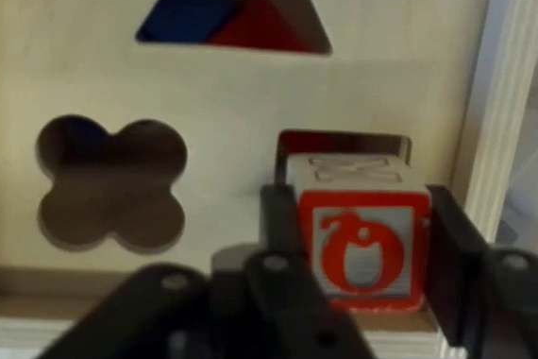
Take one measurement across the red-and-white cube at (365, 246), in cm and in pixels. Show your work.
Physical span ≈ 4.0 cm
Edge pixels: (354, 153), (374, 311)
Span in pixels = √((374 − 354)² + (311 − 153)²) = 159 px
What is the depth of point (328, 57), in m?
0.172
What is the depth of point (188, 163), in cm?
18.2
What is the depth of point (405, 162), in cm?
18.4
